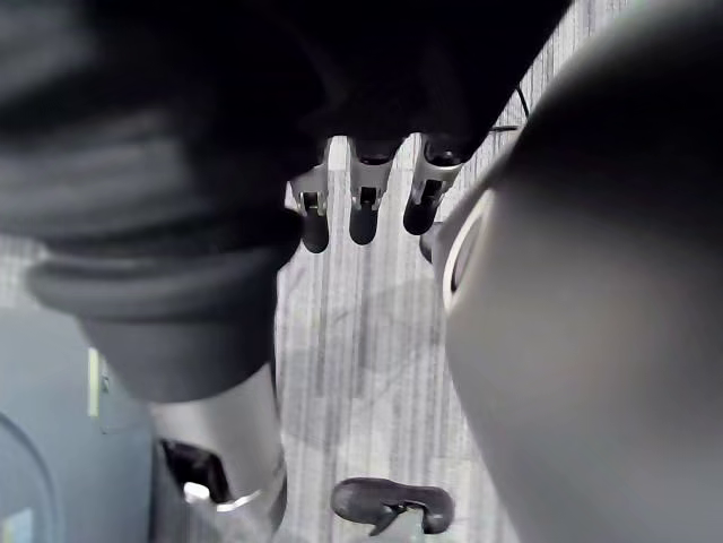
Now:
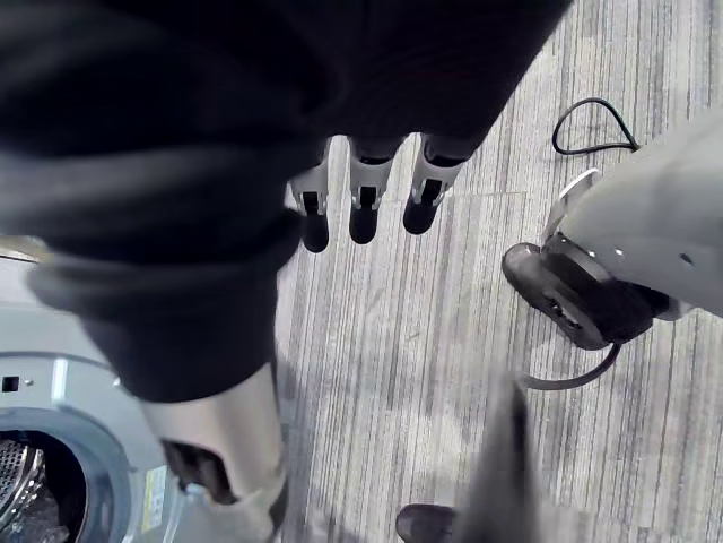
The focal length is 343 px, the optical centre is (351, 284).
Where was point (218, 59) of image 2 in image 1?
on the gripper
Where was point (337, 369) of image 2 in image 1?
hidden
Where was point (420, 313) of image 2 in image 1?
[349, 293]
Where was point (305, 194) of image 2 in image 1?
on the gripper
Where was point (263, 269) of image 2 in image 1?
on the gripper
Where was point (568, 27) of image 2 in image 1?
hidden
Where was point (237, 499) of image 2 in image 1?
on the gripper
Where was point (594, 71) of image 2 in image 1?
hidden
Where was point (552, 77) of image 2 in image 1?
hidden
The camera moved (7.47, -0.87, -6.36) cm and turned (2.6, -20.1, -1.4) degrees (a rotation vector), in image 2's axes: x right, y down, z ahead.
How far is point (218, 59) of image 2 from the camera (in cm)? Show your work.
Match in image 1: it moves with the camera, so can't triangulate
Depth by eye: about 4.3 cm
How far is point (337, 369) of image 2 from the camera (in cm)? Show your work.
Match in image 1: hidden, so can't triangulate
Depth by eye: about 69.1 cm
